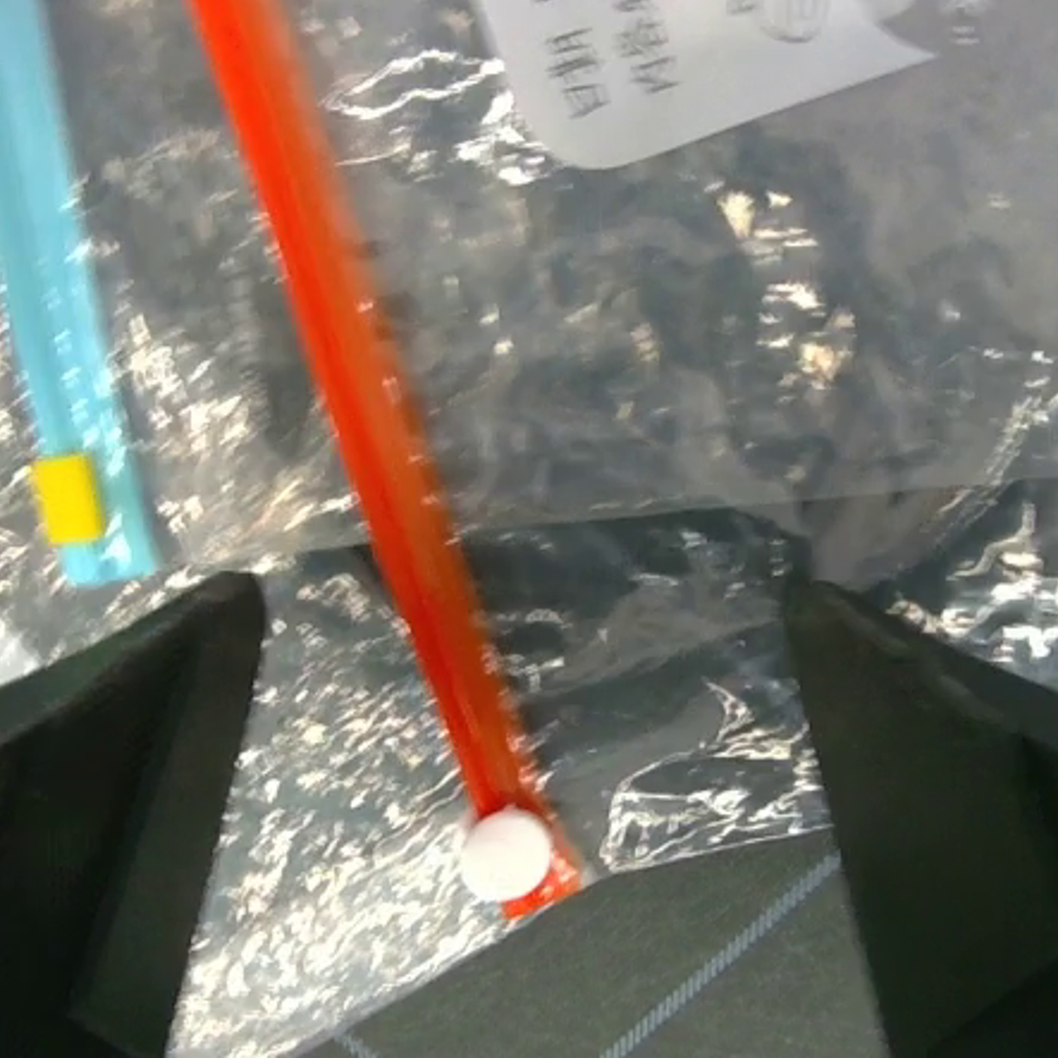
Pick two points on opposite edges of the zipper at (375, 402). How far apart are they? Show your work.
Actual size ≈ 1.3 cm
Endpoints: (331, 417), (408, 391)
Size in pixels = √((408 − 331)² + (417 − 391)²) = 81 px
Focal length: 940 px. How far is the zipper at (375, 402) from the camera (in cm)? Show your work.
Distance from the camera = focal length × actual size / size in pixels = 940 × 1.3 / 81 = 15.1 cm
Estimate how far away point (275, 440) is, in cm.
15.5
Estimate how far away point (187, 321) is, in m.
0.15
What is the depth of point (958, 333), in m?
0.14
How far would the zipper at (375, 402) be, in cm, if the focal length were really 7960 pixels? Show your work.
Distance from the camera = focal length × actual size / size in pixels = 7960 × 1.3 / 81 = 127.8 cm
